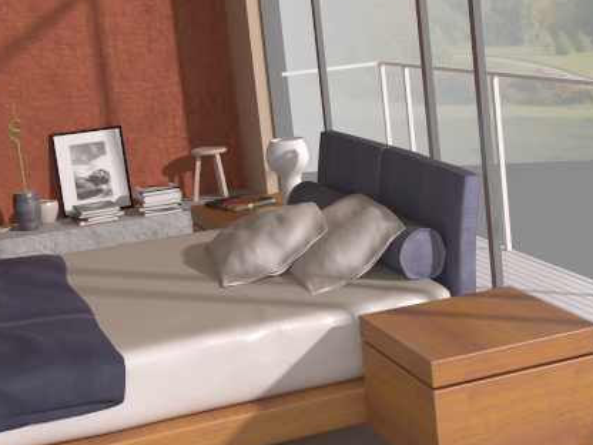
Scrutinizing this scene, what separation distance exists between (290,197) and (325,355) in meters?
1.69

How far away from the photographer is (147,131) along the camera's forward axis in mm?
8718

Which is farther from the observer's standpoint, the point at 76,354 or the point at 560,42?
the point at 560,42

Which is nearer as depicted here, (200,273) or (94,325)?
(94,325)

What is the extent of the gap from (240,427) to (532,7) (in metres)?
21.2

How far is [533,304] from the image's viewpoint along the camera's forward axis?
4.07m

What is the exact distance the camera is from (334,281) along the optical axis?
458cm

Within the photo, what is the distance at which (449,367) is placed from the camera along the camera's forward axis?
3.62 meters

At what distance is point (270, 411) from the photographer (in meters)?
4.19

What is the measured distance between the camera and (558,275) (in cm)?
634

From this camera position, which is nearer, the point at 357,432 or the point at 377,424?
the point at 377,424

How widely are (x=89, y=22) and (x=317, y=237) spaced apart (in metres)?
4.17

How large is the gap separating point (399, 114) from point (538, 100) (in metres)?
2.92

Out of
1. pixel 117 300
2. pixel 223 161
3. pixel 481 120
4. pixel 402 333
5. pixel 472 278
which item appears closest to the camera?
pixel 402 333

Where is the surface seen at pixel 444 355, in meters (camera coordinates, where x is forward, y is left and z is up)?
(3.65, -0.43, -0.39)

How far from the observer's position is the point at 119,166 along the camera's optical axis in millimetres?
8639

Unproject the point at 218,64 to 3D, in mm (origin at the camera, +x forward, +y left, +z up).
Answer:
(8792, 529, 1086)

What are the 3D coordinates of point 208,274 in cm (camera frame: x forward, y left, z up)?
(504, 34, -20)

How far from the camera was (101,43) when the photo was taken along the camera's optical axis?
8.55m

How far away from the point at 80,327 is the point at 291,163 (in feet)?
6.63

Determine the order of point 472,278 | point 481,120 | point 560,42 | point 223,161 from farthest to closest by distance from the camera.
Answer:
point 560,42 > point 223,161 > point 481,120 > point 472,278

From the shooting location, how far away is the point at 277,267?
15.9 feet

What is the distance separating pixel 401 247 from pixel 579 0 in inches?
807
